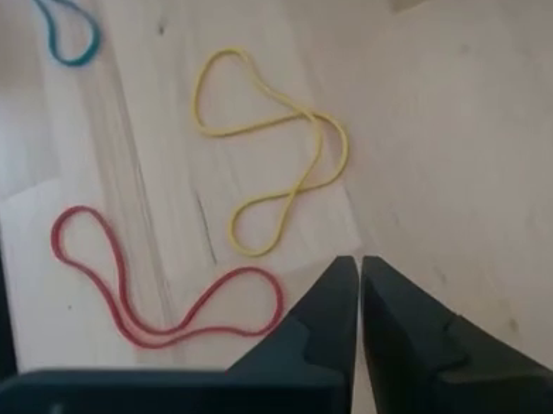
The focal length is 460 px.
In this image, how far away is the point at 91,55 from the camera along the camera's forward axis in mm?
256

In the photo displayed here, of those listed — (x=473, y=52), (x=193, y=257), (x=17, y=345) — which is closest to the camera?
(x=473, y=52)

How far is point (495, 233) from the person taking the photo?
0.177m

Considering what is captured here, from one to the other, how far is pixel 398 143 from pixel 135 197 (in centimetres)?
12.9

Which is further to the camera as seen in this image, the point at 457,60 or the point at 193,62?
the point at 193,62

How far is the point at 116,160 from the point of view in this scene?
9.41 inches

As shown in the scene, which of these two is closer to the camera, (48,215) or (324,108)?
(324,108)

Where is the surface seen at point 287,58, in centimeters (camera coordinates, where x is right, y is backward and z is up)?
(0.6, -21.9, 7.1)

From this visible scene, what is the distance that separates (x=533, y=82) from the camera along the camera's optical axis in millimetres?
182

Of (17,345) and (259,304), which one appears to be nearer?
(259,304)

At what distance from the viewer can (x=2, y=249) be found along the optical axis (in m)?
0.253

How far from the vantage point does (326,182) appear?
20.3 centimetres

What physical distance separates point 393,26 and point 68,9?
0.183 m

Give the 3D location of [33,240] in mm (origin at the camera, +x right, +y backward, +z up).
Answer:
(-125, -246, -18)

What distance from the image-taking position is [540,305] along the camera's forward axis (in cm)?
16.7

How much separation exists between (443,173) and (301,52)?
0.088 metres

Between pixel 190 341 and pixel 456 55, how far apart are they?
17.2 centimetres

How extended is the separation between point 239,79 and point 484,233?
5.23 inches

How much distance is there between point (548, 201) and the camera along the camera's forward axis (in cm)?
17.2

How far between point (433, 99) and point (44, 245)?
0.203 m

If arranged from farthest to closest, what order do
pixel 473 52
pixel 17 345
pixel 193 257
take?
1. pixel 17 345
2. pixel 193 257
3. pixel 473 52

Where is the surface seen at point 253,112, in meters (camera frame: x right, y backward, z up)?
(-0.010, -0.220, 0.045)

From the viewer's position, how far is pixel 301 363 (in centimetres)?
6.1
